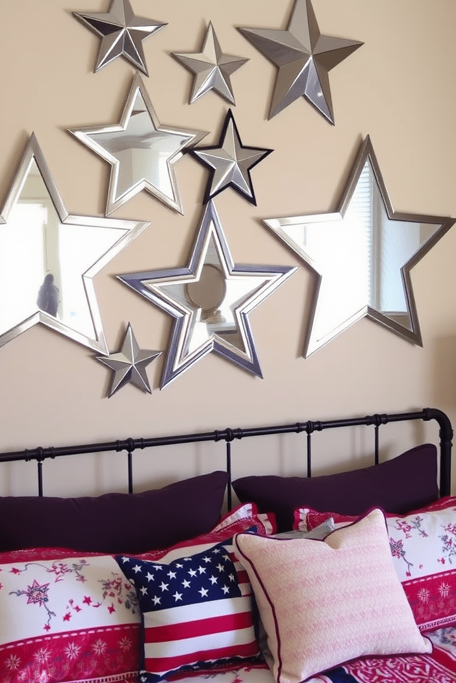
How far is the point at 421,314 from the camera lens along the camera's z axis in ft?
9.47

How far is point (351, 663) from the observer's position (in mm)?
1979

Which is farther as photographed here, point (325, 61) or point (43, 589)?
point (325, 61)

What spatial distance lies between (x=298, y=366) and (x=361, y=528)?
72 centimetres

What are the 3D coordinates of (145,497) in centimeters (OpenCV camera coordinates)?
(-23, 43, 232)

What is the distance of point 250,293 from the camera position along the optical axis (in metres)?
2.60

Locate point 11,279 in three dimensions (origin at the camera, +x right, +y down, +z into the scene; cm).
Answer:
(-60, -17, 230)

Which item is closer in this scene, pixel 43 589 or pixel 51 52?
pixel 43 589

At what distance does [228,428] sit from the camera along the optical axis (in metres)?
2.59

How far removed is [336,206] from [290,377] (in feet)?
1.87

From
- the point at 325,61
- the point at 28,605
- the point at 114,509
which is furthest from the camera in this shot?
the point at 325,61

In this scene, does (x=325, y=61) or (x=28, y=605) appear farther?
(x=325, y=61)

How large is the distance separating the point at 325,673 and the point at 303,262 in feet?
4.13

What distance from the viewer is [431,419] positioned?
291cm

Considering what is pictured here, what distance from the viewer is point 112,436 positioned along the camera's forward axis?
8.05 ft

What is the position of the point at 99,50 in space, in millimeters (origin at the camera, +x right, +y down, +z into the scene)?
(-361, -816, 2368)

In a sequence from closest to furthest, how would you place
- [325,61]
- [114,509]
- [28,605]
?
[28,605]
[114,509]
[325,61]

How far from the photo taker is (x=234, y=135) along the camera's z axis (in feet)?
8.32

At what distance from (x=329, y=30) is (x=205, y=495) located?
1.50 meters

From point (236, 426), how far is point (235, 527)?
0.41 meters

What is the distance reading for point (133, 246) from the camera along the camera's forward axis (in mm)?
2438

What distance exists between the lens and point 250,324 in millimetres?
2616

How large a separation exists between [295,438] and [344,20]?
1.34 m
